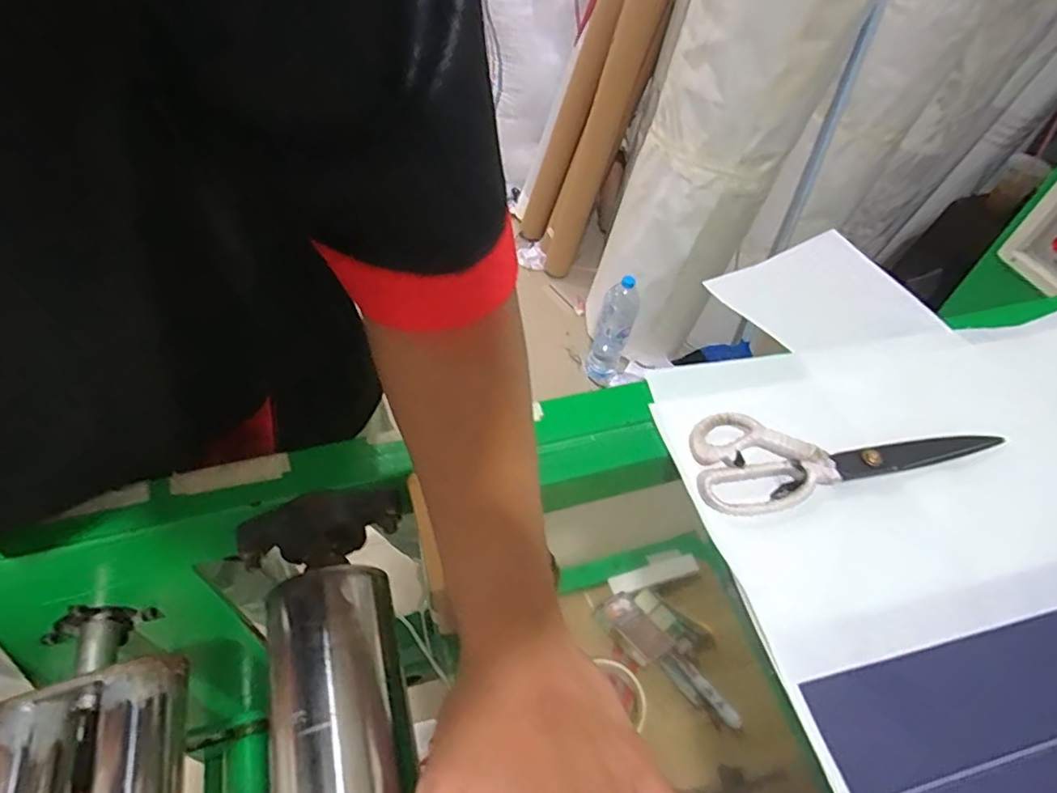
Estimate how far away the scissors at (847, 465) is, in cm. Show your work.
Edge pixels: (689, 443), (1003, 443)
Actual size across the view ≈ 24.6 cm
Size in pixels = 1003 − 689 = 314 px
Focal length ≈ 580 px
Depth = focal length × actual size ÷ size in pixels = 580 × 24.6 ÷ 314 = 45.4 cm
